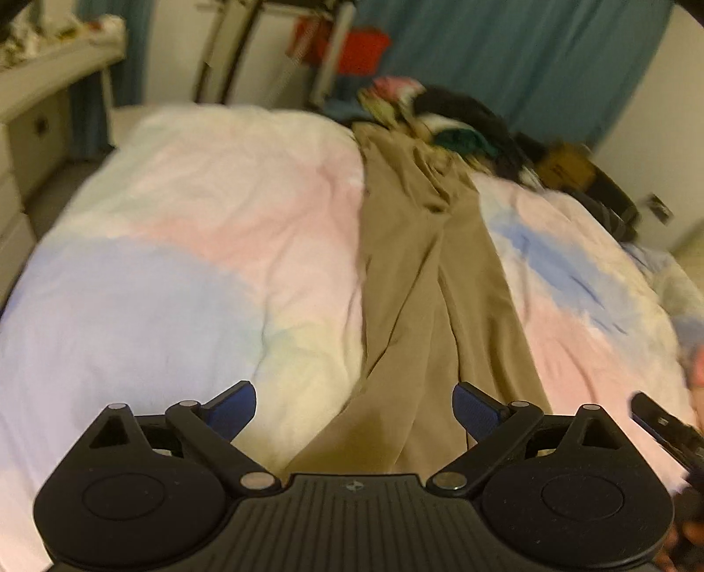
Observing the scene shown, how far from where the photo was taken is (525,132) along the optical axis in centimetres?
153.5

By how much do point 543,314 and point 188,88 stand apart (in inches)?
71.89

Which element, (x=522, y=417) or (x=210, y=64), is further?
(x=210, y=64)

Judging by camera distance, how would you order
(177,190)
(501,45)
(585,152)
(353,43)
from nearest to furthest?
(177,190)
(353,43)
(501,45)
(585,152)

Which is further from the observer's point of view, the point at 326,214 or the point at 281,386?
the point at 326,214

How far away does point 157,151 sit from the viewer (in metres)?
0.36

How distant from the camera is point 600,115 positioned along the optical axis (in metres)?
1.35

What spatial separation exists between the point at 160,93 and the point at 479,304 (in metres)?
1.85

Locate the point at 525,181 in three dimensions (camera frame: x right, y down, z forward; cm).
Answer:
(78.2, -55.9, 127.2)

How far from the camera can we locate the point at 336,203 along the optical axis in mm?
420

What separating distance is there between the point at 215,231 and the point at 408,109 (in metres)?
1.15

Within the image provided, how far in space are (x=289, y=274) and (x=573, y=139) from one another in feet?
7.06

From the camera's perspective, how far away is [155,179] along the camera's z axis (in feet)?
1.07

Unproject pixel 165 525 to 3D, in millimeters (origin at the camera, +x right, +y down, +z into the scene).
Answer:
(-35, 41, 42)

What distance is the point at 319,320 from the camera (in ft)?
0.99

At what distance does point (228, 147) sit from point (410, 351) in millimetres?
381

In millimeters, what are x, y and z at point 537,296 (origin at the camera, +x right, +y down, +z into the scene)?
(294, -11, 465)

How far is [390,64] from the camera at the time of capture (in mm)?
1256

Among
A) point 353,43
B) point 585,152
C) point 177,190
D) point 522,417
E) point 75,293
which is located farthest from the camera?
point 585,152

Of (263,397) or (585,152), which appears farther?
(585,152)

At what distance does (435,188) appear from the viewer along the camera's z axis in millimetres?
456

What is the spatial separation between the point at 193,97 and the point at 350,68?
687 mm

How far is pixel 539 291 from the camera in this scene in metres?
0.48
